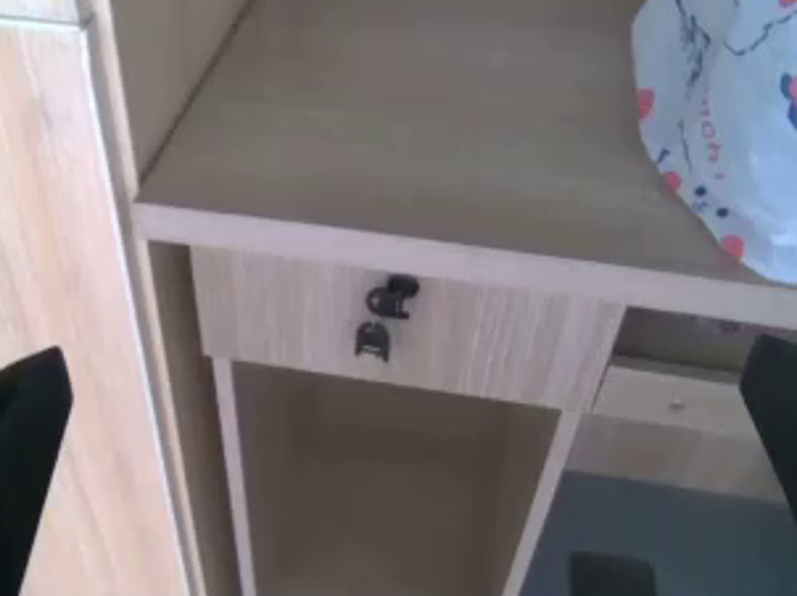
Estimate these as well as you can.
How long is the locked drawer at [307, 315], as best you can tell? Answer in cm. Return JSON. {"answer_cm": 27.2}
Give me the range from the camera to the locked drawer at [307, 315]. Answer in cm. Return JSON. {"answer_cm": 58.1}
